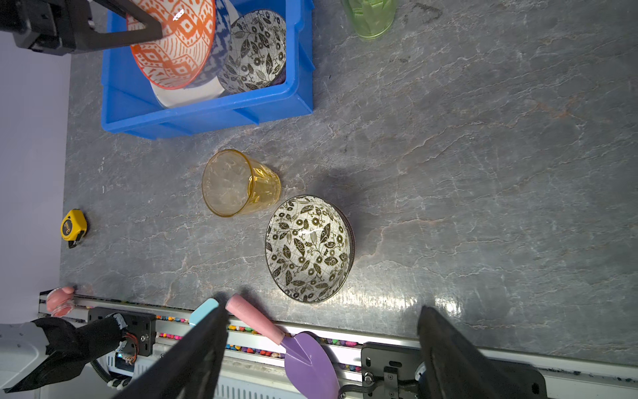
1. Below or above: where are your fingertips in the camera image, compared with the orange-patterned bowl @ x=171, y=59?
The fingertips appear below the orange-patterned bowl @ x=171, y=59 in the camera image.
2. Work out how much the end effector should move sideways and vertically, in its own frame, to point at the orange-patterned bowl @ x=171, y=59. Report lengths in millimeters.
Move 171 millimeters to the left and 100 millimeters up.
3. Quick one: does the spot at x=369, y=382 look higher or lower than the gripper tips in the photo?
In the photo, the spot at x=369, y=382 appears lower than the gripper tips.
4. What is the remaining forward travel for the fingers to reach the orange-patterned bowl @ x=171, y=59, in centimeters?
Approx. 23.5 centimeters.
